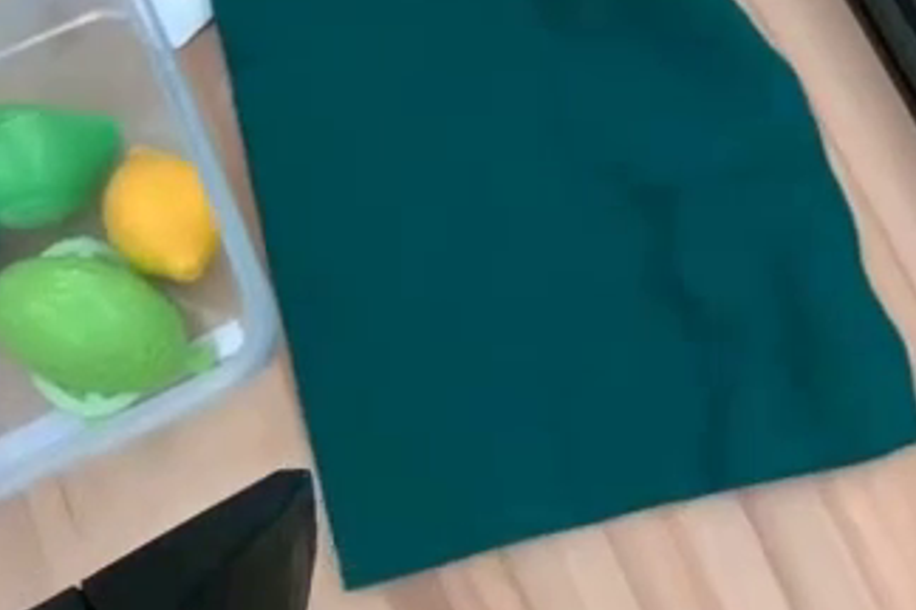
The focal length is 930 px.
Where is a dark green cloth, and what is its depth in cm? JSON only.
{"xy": [589, 337], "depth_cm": 36.1}
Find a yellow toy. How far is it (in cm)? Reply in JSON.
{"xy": [156, 201], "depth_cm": 33.9}
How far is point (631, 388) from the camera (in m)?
0.356
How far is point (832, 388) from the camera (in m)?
0.348
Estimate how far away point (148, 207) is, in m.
0.339
